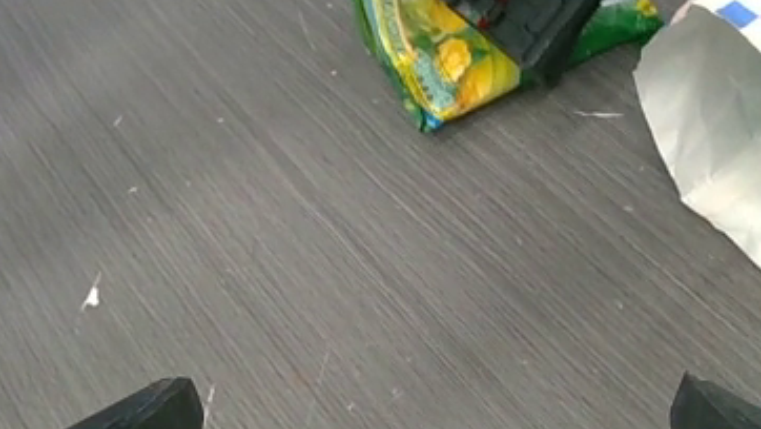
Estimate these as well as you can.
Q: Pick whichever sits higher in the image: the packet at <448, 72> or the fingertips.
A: the packet at <448, 72>
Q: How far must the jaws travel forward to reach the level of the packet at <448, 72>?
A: 11.3 in
